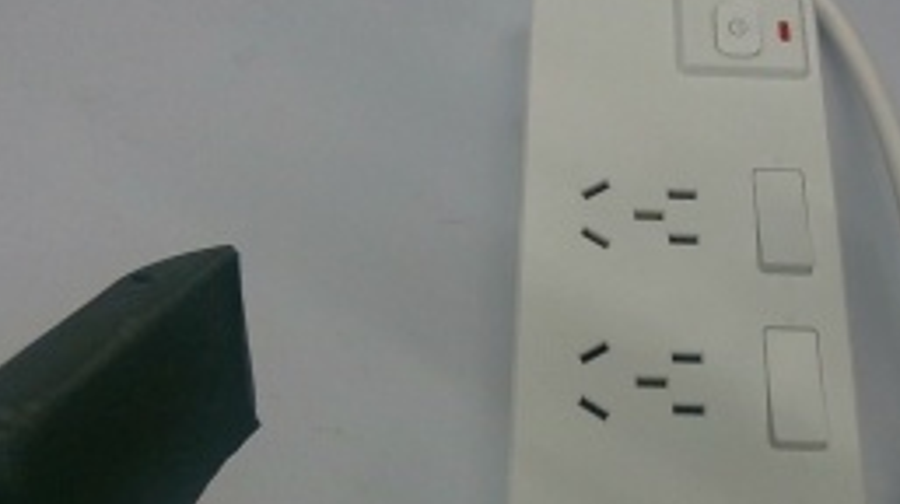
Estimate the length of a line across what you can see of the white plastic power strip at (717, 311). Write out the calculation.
Real span ~ 8.3 cm
Endpoints: (520, 311), (845, 311)
Apparent span = 845 - 520 = 325 px
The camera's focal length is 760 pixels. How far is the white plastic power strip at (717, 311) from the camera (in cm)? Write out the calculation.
Depth = focal length * real span / apparent span = 760 * 8.3 / 325 = 19.4 cm
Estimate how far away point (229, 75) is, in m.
0.242
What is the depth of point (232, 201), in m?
0.228
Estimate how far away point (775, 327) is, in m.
0.191
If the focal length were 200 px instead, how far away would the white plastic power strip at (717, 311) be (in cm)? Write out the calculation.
Depth = focal length * real span / apparent span = 200 * 8.3 / 325 = 5.1 cm
